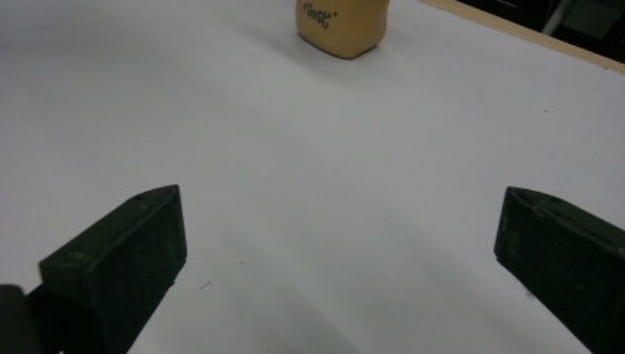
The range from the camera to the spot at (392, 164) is 208 millimeters.
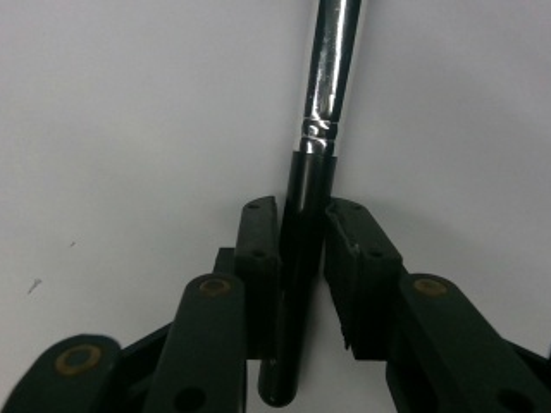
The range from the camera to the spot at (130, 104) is 106 millimeters.
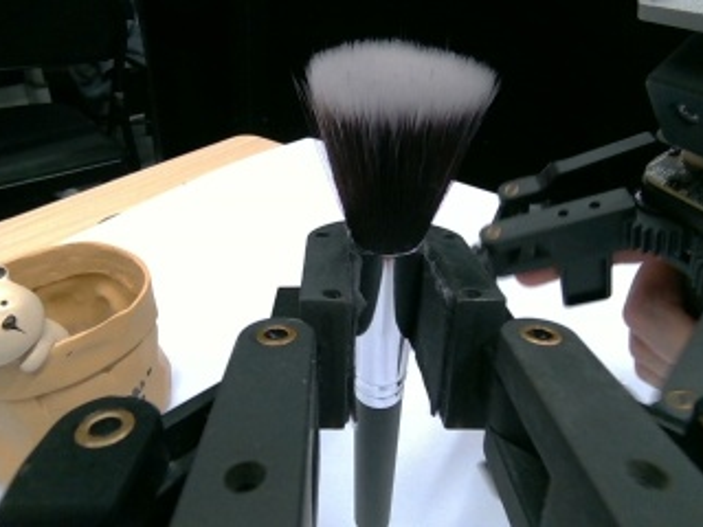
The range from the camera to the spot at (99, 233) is 363 millimeters.
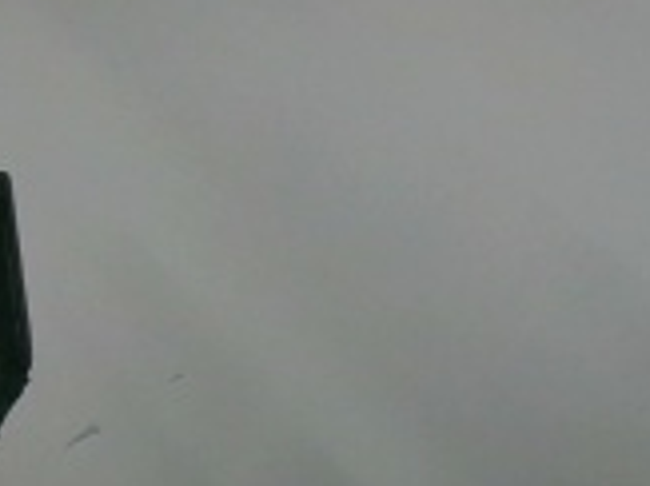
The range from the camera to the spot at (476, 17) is 224 millimeters.
